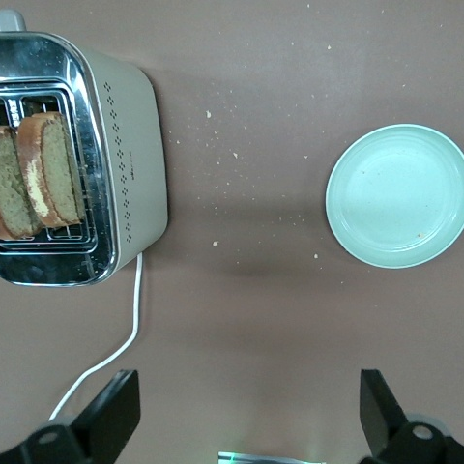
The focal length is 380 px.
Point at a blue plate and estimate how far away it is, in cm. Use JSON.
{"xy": [399, 195], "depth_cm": 52.3}
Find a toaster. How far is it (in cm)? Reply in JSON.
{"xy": [21, 72], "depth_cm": 33.7}
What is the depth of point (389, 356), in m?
0.600
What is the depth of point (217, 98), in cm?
50.6
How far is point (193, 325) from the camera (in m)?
0.605
